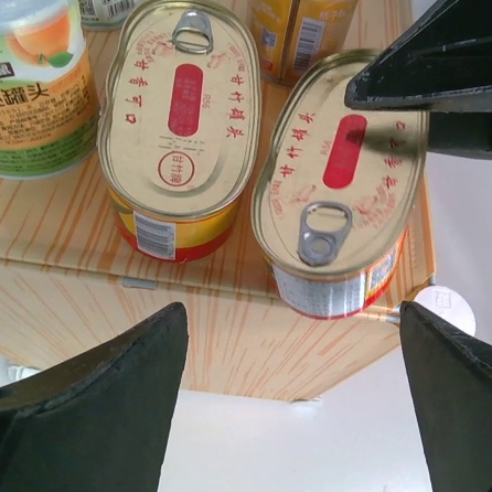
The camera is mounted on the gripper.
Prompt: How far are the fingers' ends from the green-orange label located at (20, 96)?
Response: 0.145 metres

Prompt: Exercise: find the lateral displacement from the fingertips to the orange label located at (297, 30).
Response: 0.002 metres to the right

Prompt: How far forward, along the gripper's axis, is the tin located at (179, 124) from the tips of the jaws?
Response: 0.096 metres

